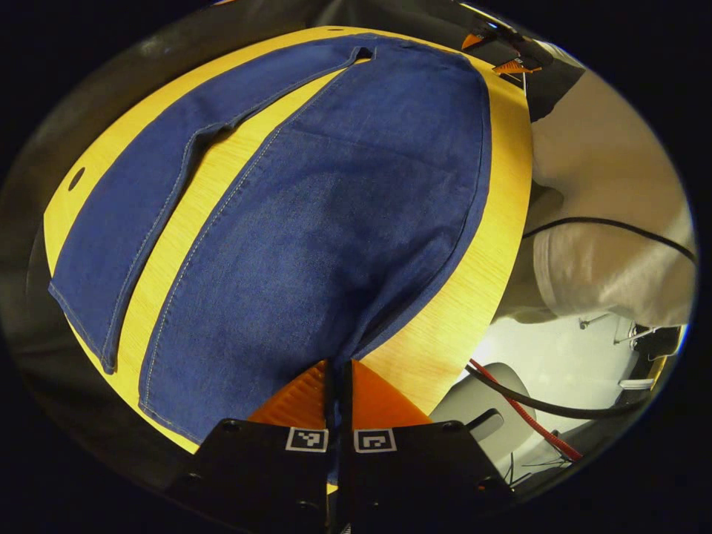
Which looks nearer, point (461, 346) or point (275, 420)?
point (275, 420)

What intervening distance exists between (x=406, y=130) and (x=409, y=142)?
1.8 centimetres

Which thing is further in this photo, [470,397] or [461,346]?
[470,397]

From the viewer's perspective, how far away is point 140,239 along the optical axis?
149mm

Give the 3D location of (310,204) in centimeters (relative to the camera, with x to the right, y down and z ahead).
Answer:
(-3.1, -4.9, 15.6)

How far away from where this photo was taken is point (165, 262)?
5.88 inches

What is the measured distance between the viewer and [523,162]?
0.184 meters

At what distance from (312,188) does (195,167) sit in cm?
13.1

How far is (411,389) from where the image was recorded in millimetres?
137

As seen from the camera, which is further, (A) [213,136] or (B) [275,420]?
(A) [213,136]

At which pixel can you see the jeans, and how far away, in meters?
(314,222), 0.152 meters

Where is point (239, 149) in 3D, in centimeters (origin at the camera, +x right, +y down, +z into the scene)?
(-10.6, -12.5, 17.5)

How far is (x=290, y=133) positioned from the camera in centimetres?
17.3

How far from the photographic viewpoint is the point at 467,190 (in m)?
0.162

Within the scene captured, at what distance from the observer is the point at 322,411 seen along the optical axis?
3.24 inches

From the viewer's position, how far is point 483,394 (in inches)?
15.24

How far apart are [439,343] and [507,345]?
3.252 ft
